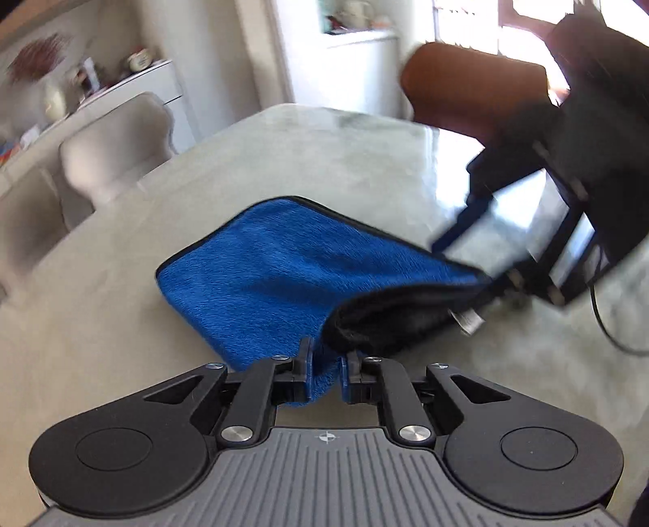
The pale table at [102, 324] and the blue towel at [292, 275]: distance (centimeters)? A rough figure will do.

23 cm

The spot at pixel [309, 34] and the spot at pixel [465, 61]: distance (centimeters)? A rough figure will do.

81 cm

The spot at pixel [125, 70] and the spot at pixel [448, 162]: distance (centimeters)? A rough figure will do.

147 cm

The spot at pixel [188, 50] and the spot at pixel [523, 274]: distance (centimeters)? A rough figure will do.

144 cm

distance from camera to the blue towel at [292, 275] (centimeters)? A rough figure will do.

25 cm

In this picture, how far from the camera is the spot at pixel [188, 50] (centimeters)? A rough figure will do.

94 cm

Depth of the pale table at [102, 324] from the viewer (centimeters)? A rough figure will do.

27 cm

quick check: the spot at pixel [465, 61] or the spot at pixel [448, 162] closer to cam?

the spot at pixel [448, 162]

